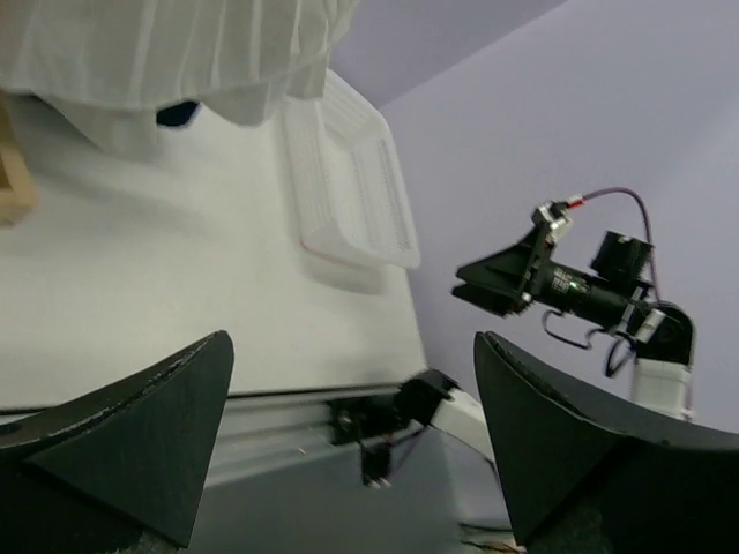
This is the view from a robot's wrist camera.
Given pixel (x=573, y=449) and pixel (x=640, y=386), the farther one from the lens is pixel (x=640, y=386).
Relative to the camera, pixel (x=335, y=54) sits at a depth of 40.7 in.
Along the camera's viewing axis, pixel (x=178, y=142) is 23.6 in out.
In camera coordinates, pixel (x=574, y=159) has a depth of 37.0 in.
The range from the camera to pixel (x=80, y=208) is 18.2 in.
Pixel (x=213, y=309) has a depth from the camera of 22.2 in.
